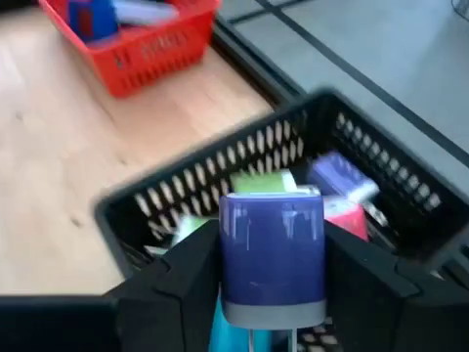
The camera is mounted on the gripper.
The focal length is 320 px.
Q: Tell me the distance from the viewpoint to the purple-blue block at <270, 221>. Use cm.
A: about 8.1 centimetres
